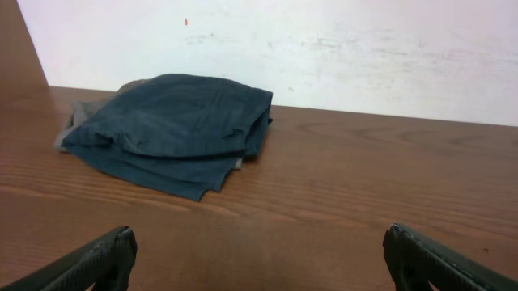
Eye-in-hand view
[INFO] the fabric at x=170, y=136 lateral side vs the fingertips: left
[INFO] forward distance from the gripper tips along the gripper's axis to the fabric at x=170, y=136 (metres): 0.282
